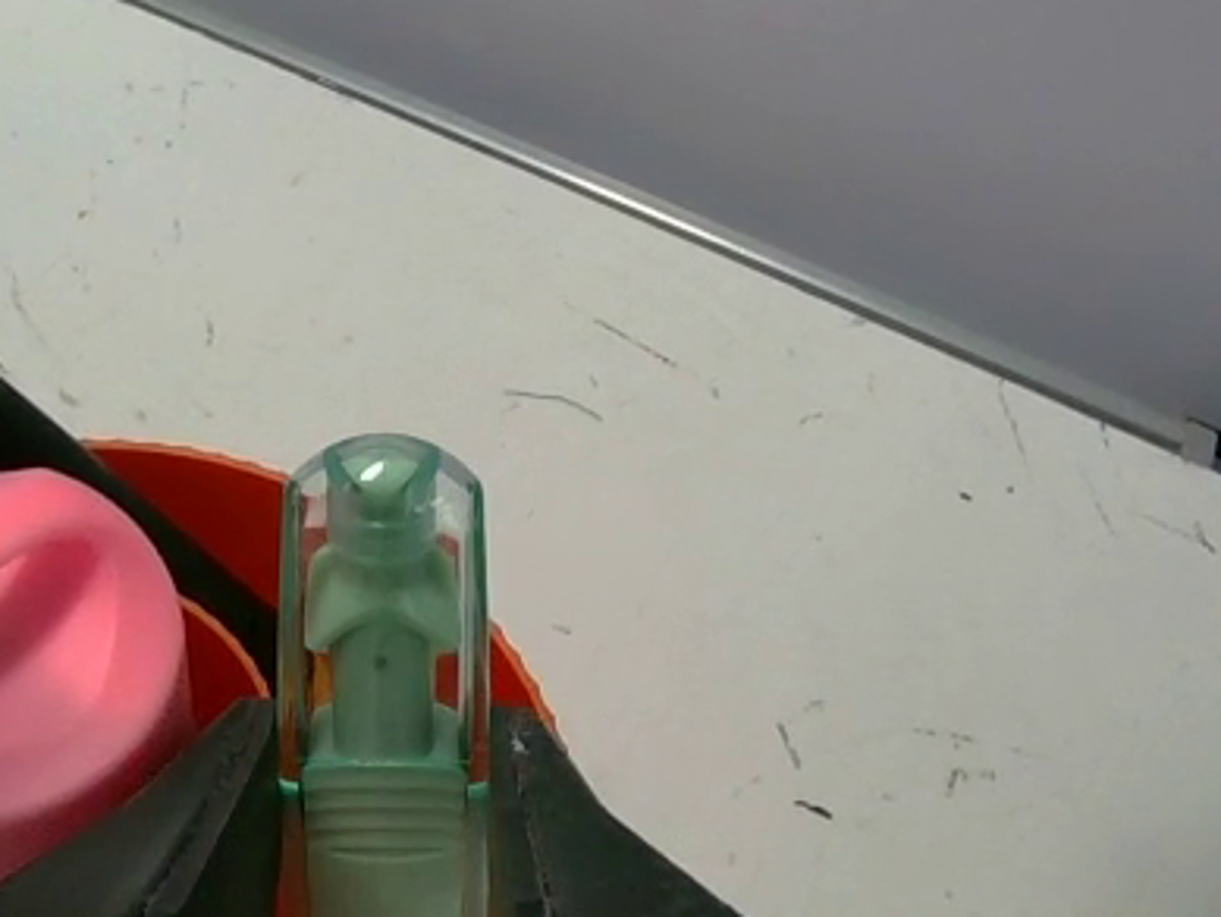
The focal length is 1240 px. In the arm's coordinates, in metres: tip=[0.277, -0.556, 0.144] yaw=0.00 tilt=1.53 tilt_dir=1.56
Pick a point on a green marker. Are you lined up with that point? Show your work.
Green marker: pixel (381, 526)
Going straight down, the gripper lands at: (387, 731)
Gap right in the picture: about -0.004 m
Gap up in the picture: about 0.003 m
Picture right, in the arm's axes = (cos(yaw), sin(yaw)) = (cos(0.00), sin(0.00)) = (1.000, 0.000)
Picture up, in the arm's axes = (-sin(yaw), cos(yaw)) = (0.000, 1.000)
Move = gap right * picture right + gap up * picture up = -0.004 * (1.000, 0.000) + 0.003 * (0.000, 1.000) = (-0.004, 0.003) m
New position = tip + move = (0.277, -0.556) + (-0.004, 0.003) = (0.273, -0.553) m
Length of the move = sqrt((-0.004)^2 + 0.003^2) = 0.005 m
Lined up (within 0.02 m)? 0.005 < 0.02, so yes
